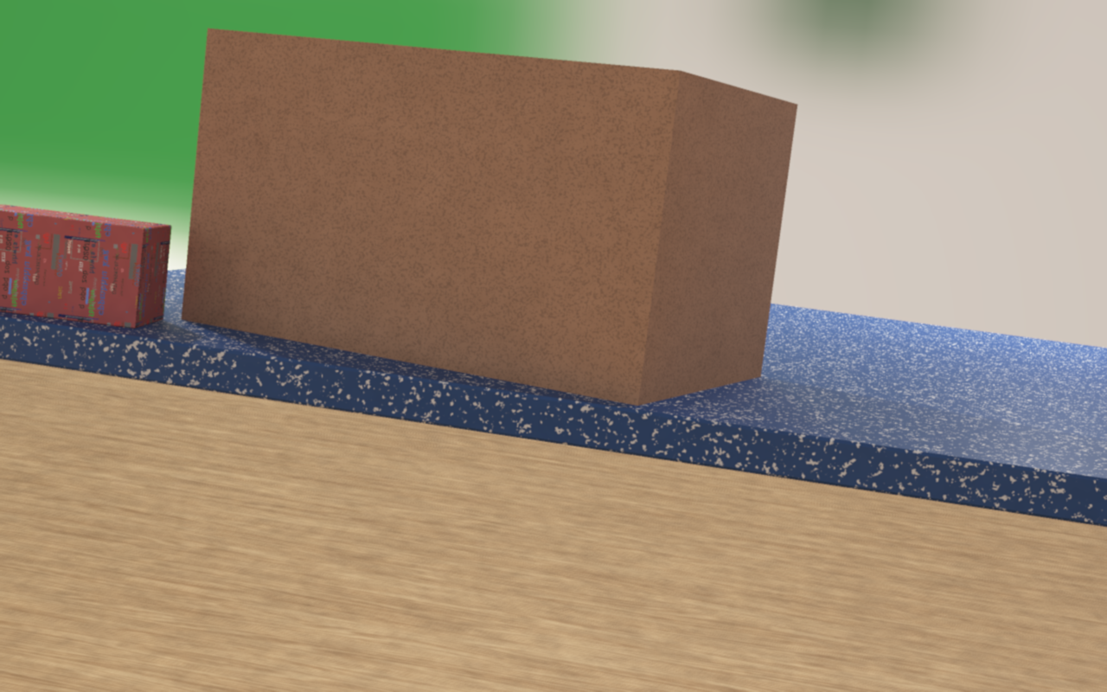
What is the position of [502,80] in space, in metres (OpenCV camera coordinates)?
(-0.035, -0.180, 1.062)

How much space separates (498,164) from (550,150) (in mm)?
40

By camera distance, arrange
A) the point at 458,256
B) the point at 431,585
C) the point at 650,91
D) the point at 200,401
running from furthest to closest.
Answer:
the point at 200,401 → the point at 431,585 → the point at 458,256 → the point at 650,91

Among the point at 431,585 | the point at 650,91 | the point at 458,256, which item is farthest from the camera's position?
the point at 431,585

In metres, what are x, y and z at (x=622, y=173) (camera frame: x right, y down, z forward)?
(0.045, -0.114, 1.027)

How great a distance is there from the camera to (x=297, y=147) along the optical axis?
1.137 metres

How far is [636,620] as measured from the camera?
3.355 metres

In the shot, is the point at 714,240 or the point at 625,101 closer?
the point at 625,101

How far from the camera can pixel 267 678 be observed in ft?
8.973

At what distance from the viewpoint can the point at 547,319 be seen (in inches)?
41.60

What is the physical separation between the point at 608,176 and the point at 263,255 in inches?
11.14

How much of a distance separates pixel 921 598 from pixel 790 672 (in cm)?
83.5

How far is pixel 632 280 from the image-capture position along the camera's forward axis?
1.028 meters

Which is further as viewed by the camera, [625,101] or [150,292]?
[150,292]

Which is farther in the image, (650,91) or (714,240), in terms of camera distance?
(714,240)

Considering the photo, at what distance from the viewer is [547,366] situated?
105.9 centimetres

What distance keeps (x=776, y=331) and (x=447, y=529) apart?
7.814 ft

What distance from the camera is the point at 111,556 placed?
3.364 meters

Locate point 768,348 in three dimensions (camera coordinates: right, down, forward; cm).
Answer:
(20.6, 0.2, 149.6)

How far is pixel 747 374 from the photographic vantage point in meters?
1.234

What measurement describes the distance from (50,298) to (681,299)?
0.447 m

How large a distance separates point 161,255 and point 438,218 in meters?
0.219

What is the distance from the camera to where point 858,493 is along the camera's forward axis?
509.0 centimetres
